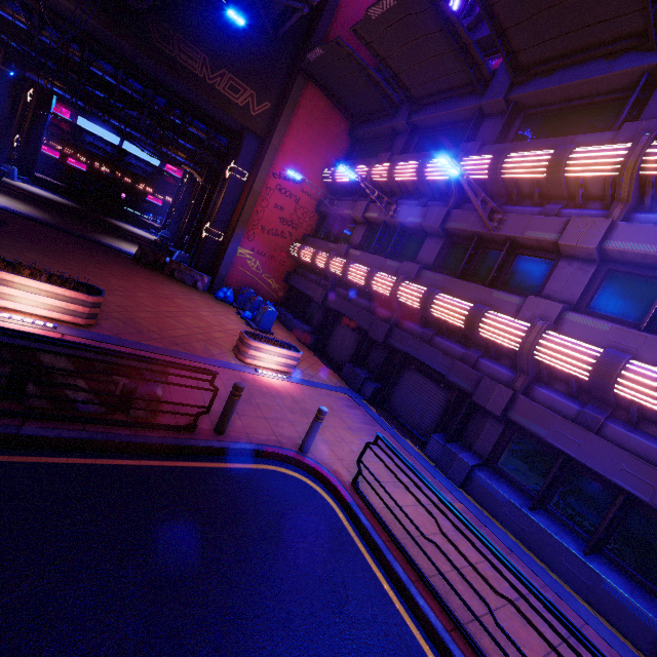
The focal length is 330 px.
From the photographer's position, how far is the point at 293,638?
3699mm

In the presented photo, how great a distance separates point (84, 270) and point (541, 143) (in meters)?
16.1

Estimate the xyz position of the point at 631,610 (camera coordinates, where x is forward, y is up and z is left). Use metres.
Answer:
(6.00, -5.15, -5.54)

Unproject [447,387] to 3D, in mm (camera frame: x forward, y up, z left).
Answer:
(10555, -1897, -3810)

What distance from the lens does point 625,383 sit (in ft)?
21.3

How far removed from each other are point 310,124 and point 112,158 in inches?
1577

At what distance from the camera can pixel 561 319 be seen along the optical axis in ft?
26.8

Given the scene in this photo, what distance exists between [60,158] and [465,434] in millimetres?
68974

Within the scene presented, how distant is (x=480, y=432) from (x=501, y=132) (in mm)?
10094

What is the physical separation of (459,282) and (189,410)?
877 cm

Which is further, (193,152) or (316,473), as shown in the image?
(193,152)

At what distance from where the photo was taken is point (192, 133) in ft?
69.7

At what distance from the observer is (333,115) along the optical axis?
18.5 meters

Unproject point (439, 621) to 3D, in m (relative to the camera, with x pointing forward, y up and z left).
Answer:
(4.54, -4.05, -1.54)

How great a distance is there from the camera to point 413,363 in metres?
11.8

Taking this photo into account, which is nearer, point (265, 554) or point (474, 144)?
point (265, 554)

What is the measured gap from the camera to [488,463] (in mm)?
9062

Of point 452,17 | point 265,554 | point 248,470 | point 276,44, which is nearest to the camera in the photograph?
point 265,554

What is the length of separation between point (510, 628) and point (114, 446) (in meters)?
6.66

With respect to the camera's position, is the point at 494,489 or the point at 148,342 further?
the point at 148,342

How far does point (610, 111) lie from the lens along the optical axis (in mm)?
9281

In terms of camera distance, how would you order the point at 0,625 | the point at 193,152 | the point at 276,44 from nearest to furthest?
the point at 0,625, the point at 276,44, the point at 193,152

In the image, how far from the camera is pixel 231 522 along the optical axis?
4812mm
